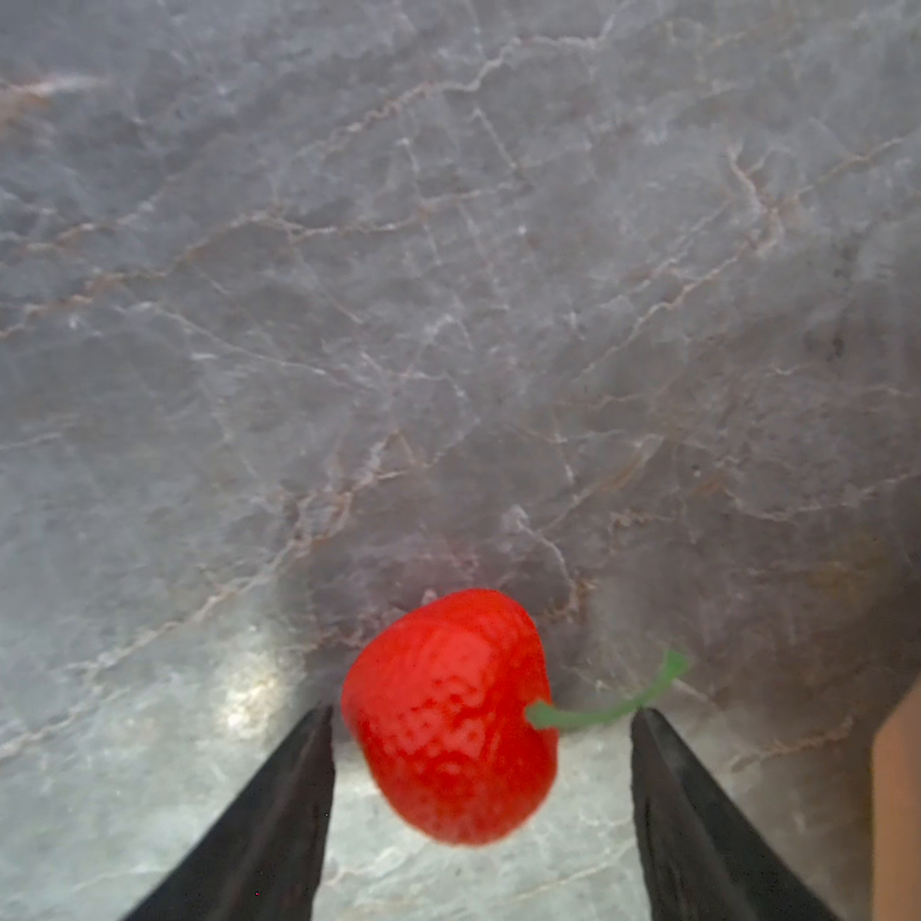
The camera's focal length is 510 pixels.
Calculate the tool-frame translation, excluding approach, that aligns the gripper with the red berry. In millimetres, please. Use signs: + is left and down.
5, -9
